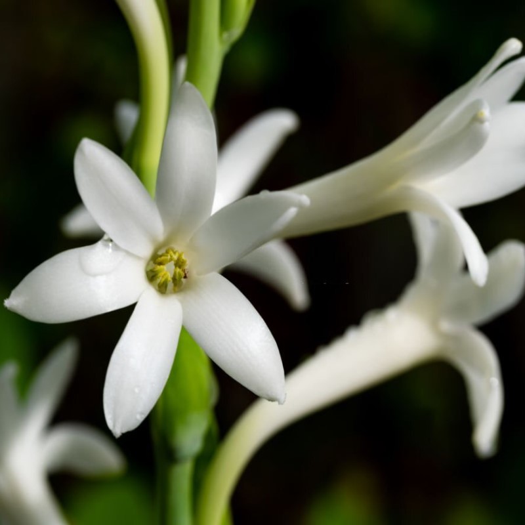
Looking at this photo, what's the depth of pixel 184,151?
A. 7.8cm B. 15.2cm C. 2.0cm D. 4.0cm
B.
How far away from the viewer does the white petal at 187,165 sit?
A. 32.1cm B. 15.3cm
B.
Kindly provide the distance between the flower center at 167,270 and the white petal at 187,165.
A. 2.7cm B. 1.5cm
B.
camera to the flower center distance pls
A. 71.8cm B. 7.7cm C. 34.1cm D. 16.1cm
D.
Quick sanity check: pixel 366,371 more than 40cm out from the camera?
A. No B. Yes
A.
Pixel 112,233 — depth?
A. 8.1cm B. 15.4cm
B.
